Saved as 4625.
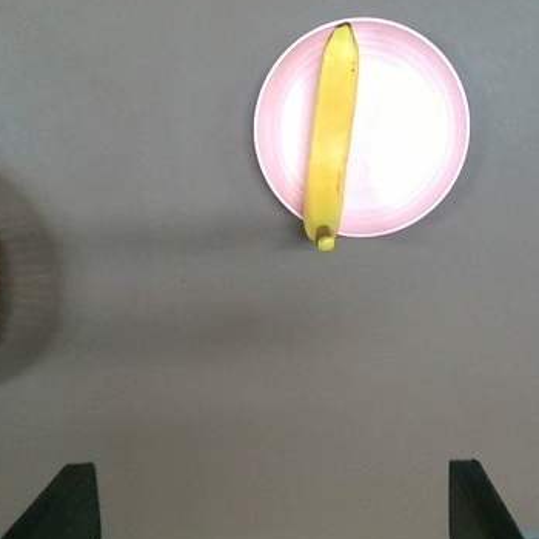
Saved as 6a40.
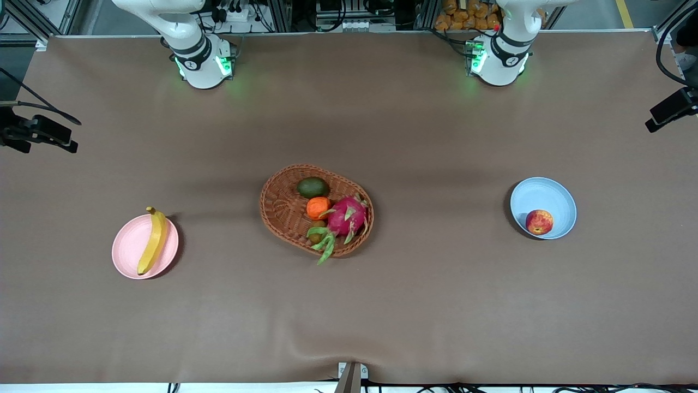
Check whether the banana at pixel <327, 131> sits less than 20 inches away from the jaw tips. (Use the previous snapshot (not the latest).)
yes
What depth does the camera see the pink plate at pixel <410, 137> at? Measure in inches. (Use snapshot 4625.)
22 inches
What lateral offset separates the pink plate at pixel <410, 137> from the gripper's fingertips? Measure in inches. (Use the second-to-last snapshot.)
4 inches to the right
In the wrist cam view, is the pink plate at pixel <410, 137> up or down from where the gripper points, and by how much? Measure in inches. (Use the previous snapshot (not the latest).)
5 inches up
